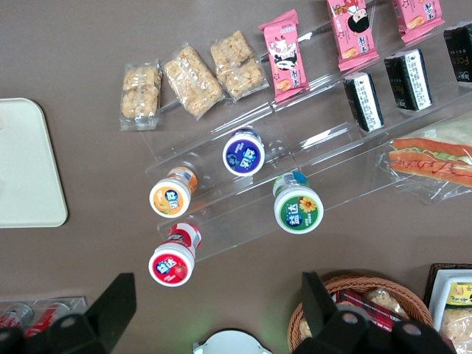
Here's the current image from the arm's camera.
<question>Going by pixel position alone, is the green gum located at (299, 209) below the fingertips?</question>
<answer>No</answer>
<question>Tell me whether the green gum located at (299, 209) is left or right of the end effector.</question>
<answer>Right</answer>
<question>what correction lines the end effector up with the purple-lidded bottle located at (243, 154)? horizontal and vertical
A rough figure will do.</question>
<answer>1 cm to the right; 6 cm up</answer>
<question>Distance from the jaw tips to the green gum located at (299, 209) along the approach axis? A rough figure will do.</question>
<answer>Roughly 17 cm</answer>
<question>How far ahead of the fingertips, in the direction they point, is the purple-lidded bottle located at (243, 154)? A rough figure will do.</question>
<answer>Roughly 22 cm</answer>
